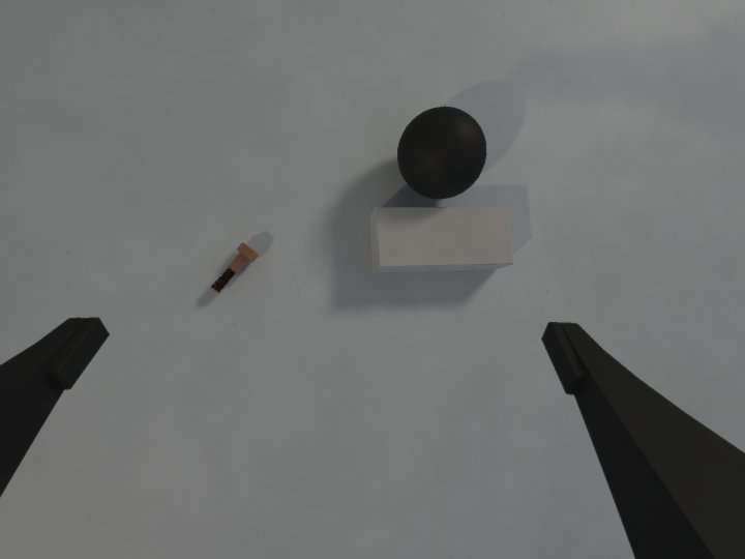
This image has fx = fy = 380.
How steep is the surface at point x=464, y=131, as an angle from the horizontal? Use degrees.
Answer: 10
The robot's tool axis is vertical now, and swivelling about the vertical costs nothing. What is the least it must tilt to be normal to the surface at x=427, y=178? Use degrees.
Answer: 65
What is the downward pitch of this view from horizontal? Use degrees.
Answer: 79
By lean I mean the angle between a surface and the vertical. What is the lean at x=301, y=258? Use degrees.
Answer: 90
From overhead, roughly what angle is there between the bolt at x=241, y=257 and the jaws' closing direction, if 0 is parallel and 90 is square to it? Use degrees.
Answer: 53
